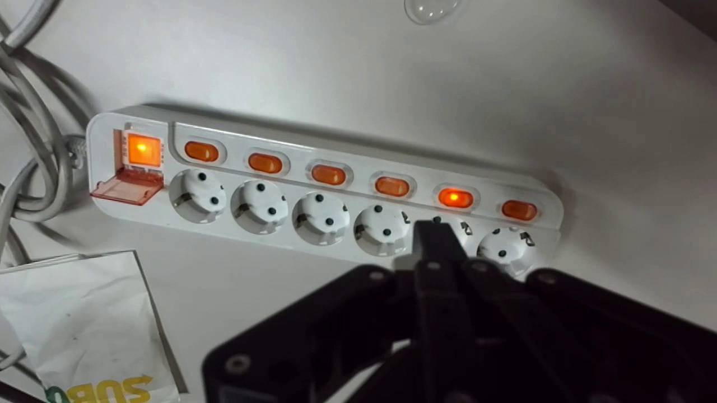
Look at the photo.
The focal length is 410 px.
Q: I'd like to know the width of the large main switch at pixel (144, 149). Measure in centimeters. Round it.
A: 2 centimeters wide.
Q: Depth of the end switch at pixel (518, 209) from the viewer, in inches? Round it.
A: Somewhere near 11 inches.
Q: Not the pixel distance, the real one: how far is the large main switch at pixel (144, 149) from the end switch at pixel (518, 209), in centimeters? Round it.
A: Straight line: 25 centimeters.
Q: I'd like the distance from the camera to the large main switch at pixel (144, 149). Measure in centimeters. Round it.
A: 27 centimeters, roughly.
